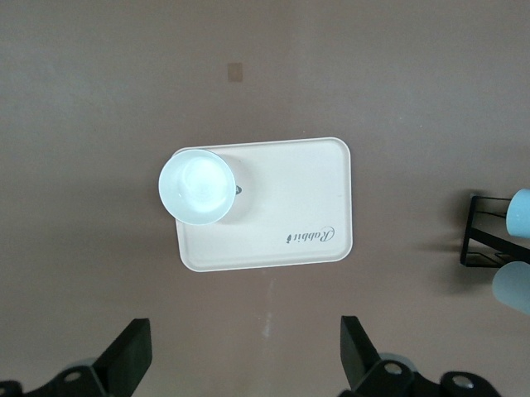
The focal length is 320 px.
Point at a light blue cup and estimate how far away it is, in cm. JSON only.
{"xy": [517, 217], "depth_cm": 46.7}
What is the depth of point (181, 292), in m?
0.58
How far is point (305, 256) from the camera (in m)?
0.58
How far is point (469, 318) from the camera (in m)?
0.61
